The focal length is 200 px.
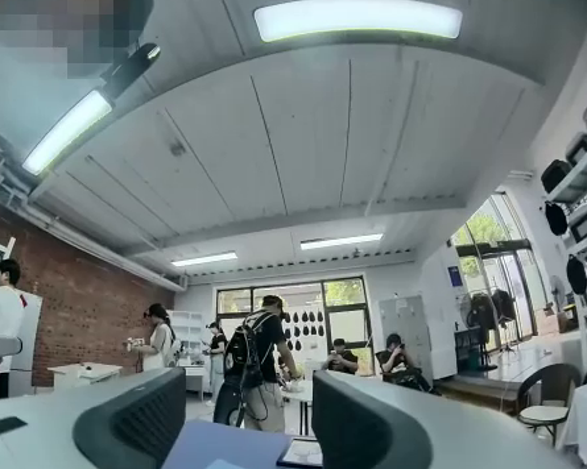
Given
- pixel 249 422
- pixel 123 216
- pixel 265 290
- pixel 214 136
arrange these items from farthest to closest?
pixel 265 290, pixel 123 216, pixel 214 136, pixel 249 422

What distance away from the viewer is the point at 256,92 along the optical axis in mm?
1571

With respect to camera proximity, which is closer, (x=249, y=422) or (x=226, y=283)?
(x=249, y=422)

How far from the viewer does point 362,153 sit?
227.3cm

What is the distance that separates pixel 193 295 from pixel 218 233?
2991 millimetres

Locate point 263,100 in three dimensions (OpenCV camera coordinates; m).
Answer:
(-0.214, -1.180, 1.643)

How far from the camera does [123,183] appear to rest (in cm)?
201.3

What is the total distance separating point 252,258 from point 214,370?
261.1 cm

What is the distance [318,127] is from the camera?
195.0 cm

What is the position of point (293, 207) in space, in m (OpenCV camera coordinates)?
(0.004, -0.396, 2.997)

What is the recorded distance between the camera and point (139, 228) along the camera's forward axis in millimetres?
2844

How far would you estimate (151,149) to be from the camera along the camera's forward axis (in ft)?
5.799

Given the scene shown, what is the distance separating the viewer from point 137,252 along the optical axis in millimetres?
3153

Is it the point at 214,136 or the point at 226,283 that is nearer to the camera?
the point at 214,136

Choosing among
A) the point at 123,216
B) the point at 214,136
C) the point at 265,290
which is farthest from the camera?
the point at 265,290

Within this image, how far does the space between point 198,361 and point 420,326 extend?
4.868 m

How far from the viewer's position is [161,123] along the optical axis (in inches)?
61.76

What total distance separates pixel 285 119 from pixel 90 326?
14.272 feet

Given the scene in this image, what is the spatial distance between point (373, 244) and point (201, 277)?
14.646ft

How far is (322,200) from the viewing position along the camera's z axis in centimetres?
293.1

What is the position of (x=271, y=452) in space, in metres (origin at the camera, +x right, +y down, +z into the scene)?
(-0.033, 0.772, 0.462)

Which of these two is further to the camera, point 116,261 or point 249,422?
point 116,261

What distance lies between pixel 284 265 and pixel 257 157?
10.746 feet
